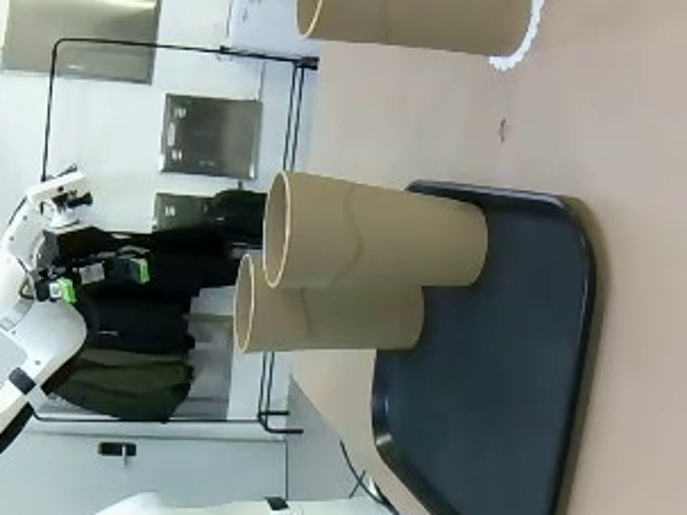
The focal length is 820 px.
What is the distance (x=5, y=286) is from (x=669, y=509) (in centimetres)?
86.7

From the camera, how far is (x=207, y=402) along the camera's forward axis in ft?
14.510

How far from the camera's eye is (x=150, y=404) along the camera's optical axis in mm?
4107

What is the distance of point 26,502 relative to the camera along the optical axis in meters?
4.150

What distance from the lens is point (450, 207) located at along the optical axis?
2.026 ft

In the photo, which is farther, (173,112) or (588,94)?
(173,112)

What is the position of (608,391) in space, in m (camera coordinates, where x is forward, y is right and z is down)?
(0.458, 0.155, 0.075)

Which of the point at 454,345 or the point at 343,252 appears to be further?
the point at 454,345

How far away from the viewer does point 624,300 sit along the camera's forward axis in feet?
1.489

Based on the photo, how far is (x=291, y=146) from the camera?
4.557 metres

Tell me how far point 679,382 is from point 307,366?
0.745m

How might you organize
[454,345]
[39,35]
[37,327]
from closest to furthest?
1. [454,345]
2. [37,327]
3. [39,35]

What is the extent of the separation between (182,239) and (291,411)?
1165 mm

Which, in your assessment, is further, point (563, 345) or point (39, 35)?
point (39, 35)

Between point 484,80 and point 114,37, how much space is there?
156.43 inches

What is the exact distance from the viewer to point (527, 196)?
1.770 feet

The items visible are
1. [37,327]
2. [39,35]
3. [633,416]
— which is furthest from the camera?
[39,35]

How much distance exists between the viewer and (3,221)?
4.159m

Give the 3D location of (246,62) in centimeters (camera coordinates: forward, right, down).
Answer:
(445.0, -52.7, -108.5)

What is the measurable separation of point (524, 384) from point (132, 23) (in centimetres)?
416.0

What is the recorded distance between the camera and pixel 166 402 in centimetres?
411.7

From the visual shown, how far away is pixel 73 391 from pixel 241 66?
77.08 inches

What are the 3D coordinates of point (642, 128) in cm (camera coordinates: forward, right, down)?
(44.6, 17.0, -7.7)
